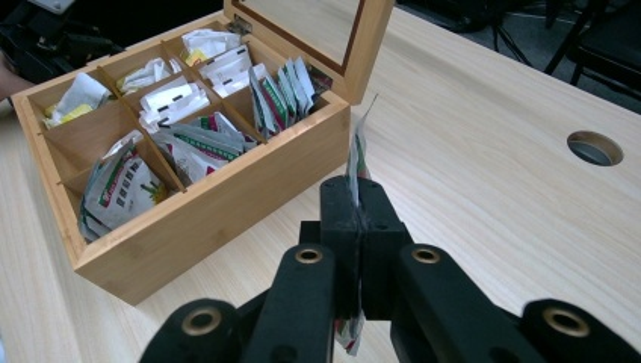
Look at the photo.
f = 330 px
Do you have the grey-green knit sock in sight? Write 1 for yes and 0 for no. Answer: 0
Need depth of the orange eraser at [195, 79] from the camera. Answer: No orange eraser in view, so I can't say.
Point to the box. Answer: [219, 218]
